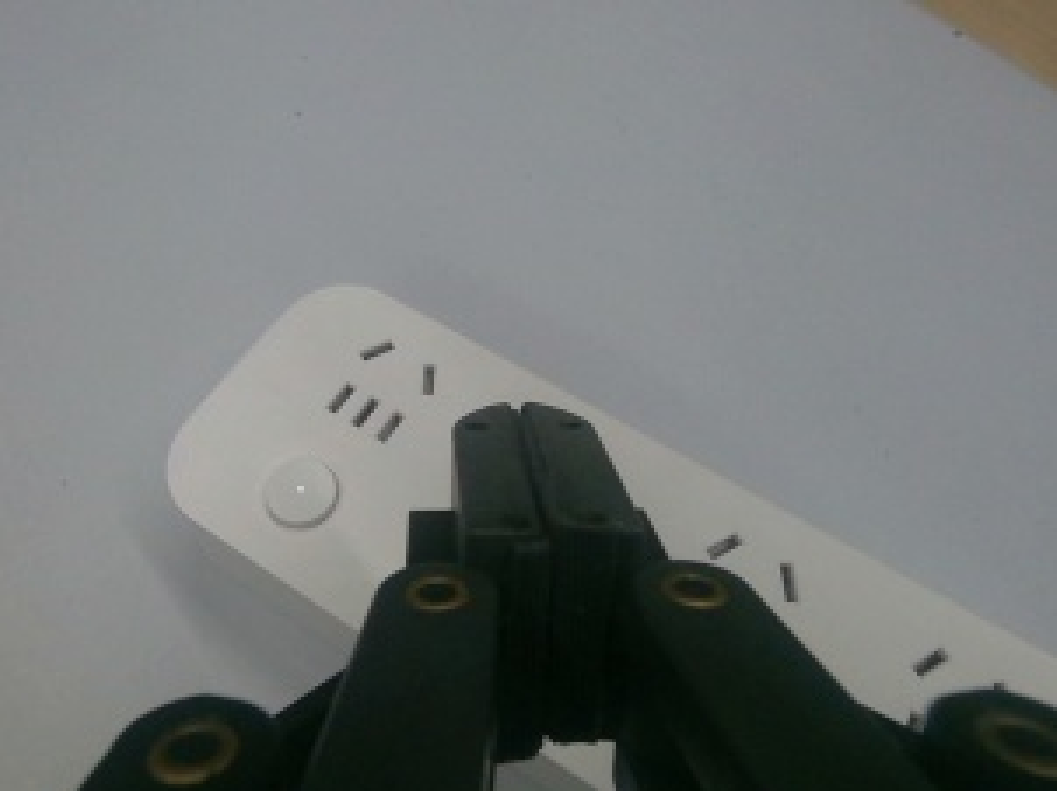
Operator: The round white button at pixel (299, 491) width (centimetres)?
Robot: Around 1.5 cm across.
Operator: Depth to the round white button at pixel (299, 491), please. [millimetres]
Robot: Somewhere near 151 mm.
